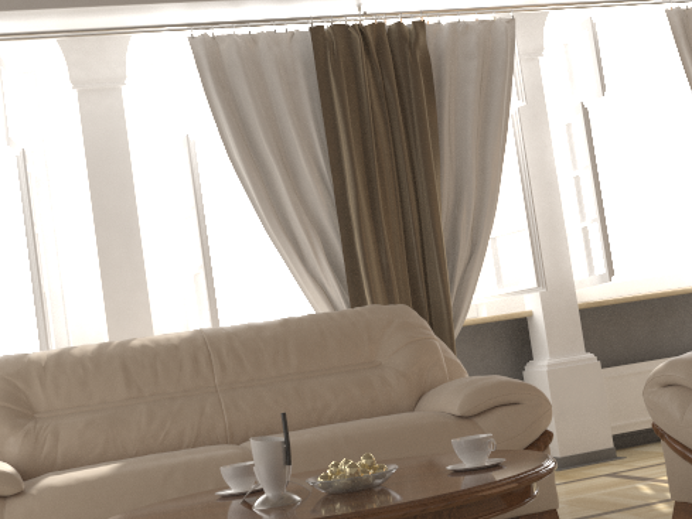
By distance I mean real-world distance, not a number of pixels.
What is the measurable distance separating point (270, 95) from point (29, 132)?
4.26 feet

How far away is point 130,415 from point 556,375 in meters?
2.47

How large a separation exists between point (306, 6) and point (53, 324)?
194cm

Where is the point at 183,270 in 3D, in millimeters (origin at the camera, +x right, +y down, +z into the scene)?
(-797, 55, 6238)

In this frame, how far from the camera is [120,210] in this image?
18.9 ft

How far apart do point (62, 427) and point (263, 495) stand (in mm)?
1652

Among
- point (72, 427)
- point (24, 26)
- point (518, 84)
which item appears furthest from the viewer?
point (518, 84)

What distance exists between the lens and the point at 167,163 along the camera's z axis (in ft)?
20.6

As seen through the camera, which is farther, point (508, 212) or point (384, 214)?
point (508, 212)

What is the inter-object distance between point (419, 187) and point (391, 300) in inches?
21.7

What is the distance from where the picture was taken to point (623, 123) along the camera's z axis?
277 inches

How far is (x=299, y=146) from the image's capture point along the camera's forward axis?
562cm

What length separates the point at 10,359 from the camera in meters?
4.63

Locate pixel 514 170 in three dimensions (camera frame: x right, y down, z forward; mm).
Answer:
(863, -457, 6379)

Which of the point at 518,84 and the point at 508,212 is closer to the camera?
the point at 518,84

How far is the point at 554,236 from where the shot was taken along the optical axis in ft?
20.7

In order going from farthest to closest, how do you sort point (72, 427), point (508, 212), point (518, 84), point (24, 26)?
point (508, 212)
point (518, 84)
point (24, 26)
point (72, 427)

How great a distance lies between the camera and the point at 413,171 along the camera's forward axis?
5.74 m

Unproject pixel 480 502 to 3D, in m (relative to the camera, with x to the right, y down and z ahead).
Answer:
(0.30, 0.54, 2.78)

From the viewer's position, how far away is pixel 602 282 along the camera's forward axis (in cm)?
627

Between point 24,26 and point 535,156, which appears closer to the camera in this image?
point 24,26

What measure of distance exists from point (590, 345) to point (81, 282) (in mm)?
2677

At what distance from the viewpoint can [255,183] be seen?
5.57m
